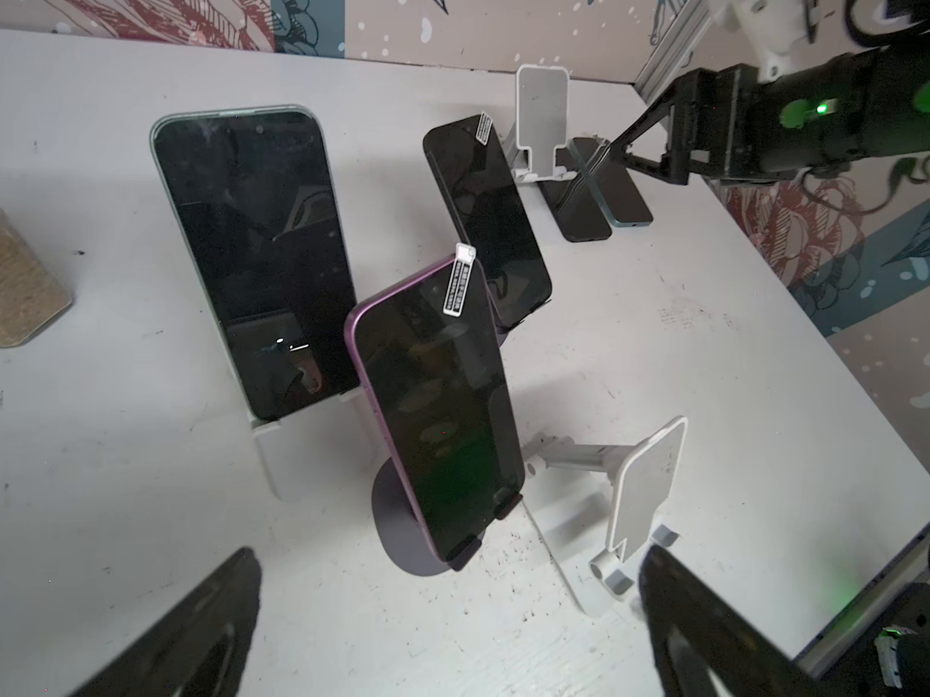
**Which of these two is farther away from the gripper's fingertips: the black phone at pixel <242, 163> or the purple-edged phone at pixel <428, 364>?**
the black phone

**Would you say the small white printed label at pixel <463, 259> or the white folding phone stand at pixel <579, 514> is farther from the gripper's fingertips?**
the white folding phone stand

